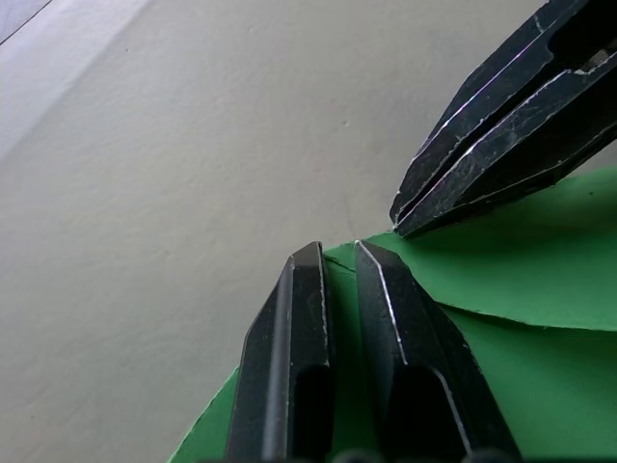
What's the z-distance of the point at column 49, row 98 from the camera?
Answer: 5.3 in
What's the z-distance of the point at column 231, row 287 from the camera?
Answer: 3.9 in
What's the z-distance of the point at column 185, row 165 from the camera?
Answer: 4.7 in
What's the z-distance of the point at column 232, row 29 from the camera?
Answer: 5.9 in
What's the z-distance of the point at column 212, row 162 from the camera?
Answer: 4.7 in
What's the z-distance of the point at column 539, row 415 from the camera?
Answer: 3.1 in
